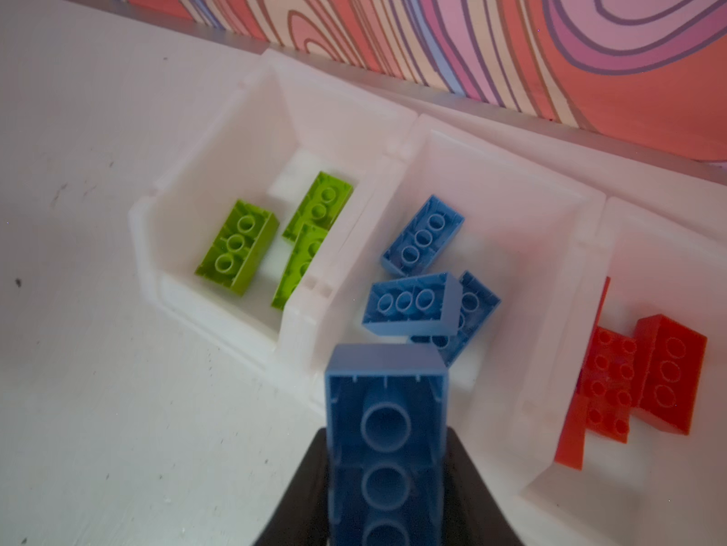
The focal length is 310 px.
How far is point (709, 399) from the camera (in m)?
0.186
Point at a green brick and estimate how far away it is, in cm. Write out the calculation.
Position in the image: (231, 262)
Opposite edges: (219, 284), (260, 207)
Apparent size = √((260 − 219)² + (284 − 207)²) = 87 px
Actual size ≈ 6.3 cm
Distance from the camera = focal length × actual size / apparent size = 310 × 6.3 / 87 = 22.4 cm
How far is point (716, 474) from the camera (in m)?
0.165
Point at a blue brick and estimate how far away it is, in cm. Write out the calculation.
Position in the image: (431, 229)
Opposite edges: (405, 227), (438, 254)
Apparent size = √((438 − 405)² + (254 − 227)²) = 43 px
Actual size ≈ 3.2 cm
Distance from the camera = focal length × actual size / apparent size = 310 × 3.2 / 43 = 23.1 cm
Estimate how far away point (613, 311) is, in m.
0.231
